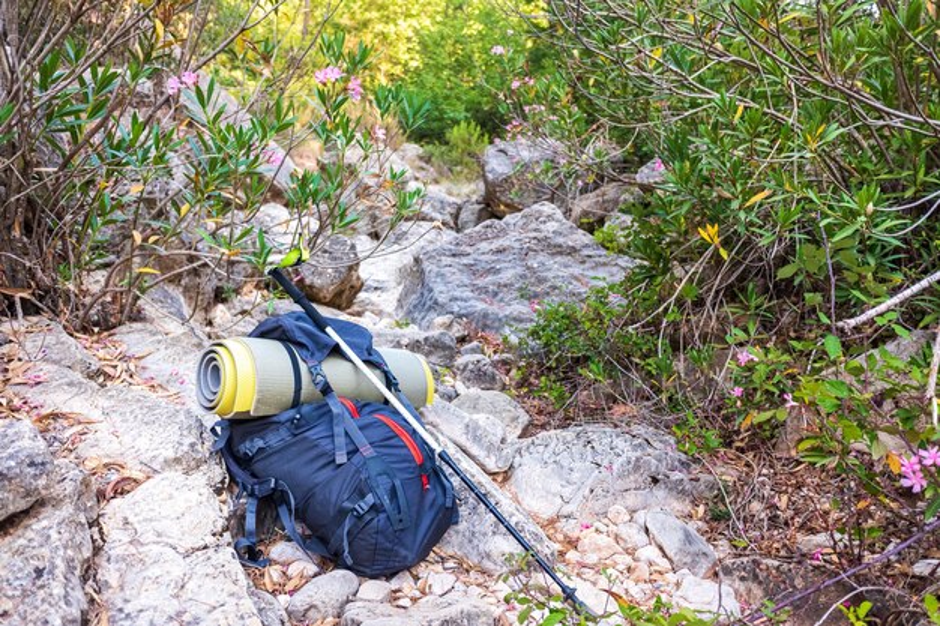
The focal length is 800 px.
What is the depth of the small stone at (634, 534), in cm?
344.1
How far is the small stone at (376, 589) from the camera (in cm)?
276.6
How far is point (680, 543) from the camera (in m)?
3.30
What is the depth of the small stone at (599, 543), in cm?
337.3
